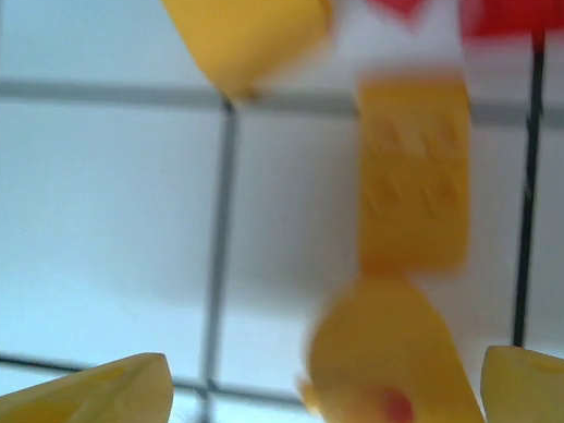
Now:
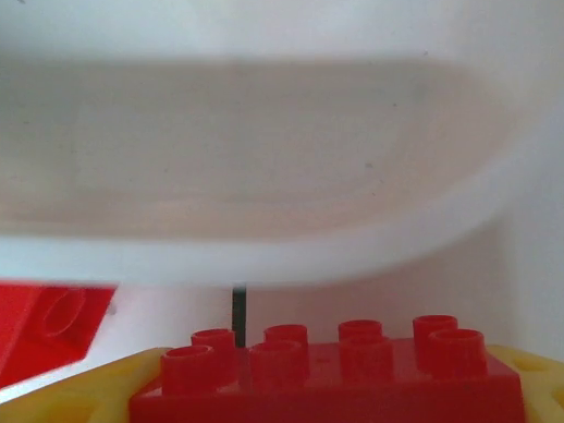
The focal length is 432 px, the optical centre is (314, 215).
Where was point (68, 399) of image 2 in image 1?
on the gripper
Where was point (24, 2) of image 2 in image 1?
out of view
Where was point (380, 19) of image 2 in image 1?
out of view
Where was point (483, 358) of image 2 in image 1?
on the gripper
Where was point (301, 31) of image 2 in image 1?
out of view
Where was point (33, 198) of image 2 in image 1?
out of view
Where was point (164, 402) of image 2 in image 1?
on the gripper
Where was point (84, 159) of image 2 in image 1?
out of view
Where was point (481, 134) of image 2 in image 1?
out of view
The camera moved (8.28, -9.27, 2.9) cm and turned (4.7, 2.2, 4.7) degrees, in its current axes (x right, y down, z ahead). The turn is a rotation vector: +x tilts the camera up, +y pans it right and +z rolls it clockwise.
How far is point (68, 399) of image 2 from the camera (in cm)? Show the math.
Same point in image 1: it moves with the camera, so can't triangulate
Depth ~ 7.1 cm
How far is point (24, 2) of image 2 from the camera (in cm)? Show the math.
Same point in image 1: out of view, so can't triangulate
Depth ~ 12.7 cm
